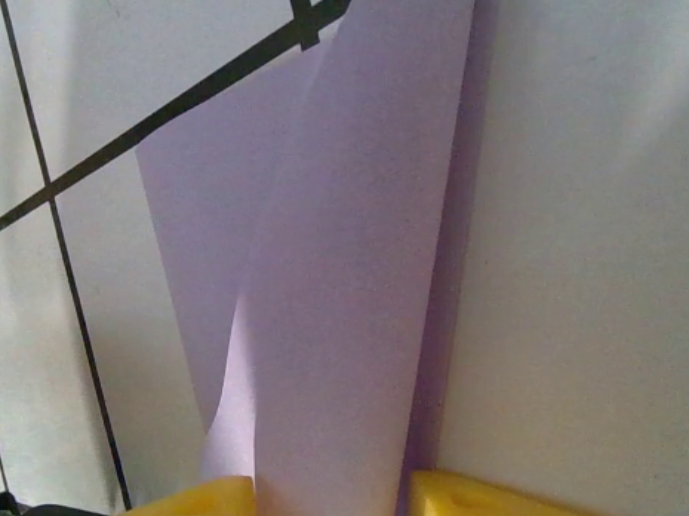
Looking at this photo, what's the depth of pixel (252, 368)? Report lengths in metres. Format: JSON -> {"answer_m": 0.097}
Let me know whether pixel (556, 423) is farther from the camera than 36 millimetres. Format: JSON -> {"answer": true}
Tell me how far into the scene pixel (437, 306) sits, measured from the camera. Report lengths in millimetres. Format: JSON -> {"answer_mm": 85}
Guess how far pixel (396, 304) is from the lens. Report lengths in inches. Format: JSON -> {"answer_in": 3.3}
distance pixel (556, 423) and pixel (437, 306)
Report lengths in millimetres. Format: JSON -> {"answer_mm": 22}
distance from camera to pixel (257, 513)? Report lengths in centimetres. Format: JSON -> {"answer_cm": 9.2}
